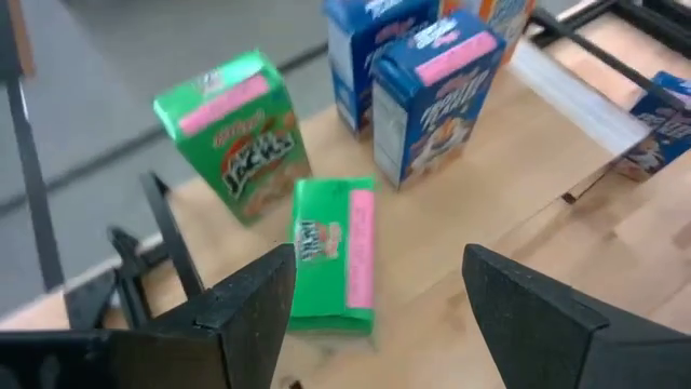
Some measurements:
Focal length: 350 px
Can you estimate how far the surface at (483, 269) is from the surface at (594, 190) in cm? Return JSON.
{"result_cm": 45.7}
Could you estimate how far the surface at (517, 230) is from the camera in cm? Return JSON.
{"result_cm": 43.3}
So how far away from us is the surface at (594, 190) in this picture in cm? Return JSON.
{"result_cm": 45.0}
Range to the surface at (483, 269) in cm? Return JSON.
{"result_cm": 9.3}
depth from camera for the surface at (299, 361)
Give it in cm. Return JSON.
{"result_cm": 24.7}
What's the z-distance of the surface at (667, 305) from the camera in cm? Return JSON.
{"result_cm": 38.2}
